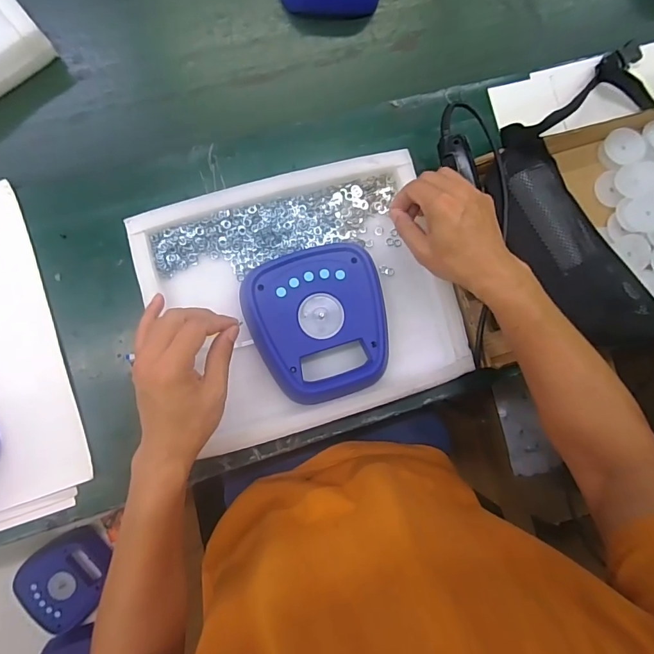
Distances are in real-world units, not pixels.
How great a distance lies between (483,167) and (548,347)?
0.815 ft

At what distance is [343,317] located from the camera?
46.4 centimetres

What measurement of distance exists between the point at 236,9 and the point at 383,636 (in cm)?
70.5

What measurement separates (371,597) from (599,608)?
167mm

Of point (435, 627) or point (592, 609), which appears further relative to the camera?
point (592, 609)

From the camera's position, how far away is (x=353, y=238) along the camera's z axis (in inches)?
20.05

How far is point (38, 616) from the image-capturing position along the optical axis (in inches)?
30.74

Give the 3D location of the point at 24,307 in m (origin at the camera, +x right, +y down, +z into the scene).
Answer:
(-0.424, -0.029, 0.558)

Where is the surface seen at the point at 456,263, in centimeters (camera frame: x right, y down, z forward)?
(13.3, -6.6, 42.0)

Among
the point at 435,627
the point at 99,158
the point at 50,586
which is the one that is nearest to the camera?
the point at 435,627

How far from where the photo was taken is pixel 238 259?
1.606 ft

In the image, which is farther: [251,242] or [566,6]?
[566,6]

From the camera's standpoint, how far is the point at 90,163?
19.20 inches

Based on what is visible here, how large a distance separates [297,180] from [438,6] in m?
1.00

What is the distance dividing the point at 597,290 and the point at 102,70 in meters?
0.69

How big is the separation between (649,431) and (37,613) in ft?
3.44

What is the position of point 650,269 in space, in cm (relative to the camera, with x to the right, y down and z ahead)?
(42.2, -7.7, 53.9)

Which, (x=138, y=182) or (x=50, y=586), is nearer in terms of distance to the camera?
(x=138, y=182)

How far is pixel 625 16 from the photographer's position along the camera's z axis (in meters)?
0.63

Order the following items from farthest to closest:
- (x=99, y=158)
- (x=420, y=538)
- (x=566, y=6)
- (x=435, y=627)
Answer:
(x=566, y=6)
(x=99, y=158)
(x=420, y=538)
(x=435, y=627)

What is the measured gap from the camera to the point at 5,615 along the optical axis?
0.79 m

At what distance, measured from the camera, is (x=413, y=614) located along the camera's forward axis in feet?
0.96

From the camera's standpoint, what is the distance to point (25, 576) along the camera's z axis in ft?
2.56
